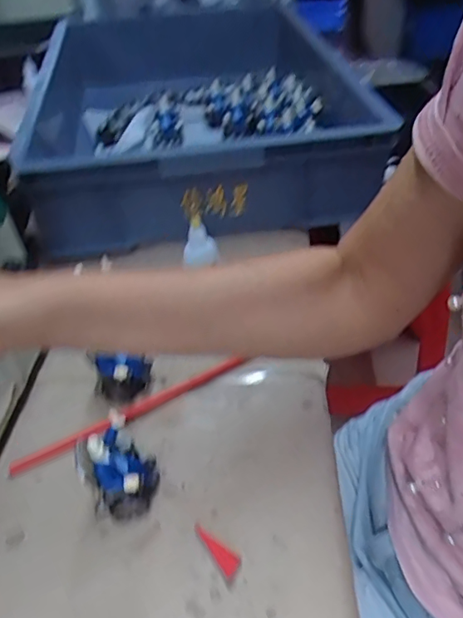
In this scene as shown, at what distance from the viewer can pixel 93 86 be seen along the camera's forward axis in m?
0.926

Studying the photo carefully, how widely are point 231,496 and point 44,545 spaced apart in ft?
0.437

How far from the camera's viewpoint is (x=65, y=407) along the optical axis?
0.454m

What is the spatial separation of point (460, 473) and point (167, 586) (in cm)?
19.7

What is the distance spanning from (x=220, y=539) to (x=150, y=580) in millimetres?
52

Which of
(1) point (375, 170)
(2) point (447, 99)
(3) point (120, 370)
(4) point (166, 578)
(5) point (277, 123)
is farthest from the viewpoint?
(5) point (277, 123)

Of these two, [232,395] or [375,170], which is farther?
[375,170]

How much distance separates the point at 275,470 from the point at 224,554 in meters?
0.073

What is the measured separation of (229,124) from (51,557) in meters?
0.652

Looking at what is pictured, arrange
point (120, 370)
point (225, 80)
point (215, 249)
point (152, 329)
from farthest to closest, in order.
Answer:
point (225, 80), point (215, 249), point (120, 370), point (152, 329)

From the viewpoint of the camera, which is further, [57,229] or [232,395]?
[57,229]

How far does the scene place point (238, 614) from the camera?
1.057ft

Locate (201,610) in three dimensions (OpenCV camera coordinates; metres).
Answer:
(-0.019, 0.187, 0.327)

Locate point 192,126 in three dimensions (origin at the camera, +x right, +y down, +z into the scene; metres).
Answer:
(-0.061, -0.284, 0.834)

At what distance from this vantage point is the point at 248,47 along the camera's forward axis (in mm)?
1020

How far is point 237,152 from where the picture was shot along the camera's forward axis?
0.557m

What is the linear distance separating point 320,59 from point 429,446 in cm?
93.9

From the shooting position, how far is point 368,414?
577 millimetres

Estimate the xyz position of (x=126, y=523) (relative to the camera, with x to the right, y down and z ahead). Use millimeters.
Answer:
(-73, 151, 371)

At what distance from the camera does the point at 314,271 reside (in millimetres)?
344

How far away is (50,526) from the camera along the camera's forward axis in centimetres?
37.6

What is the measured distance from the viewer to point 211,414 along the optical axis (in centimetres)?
43.0

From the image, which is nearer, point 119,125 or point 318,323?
point 318,323
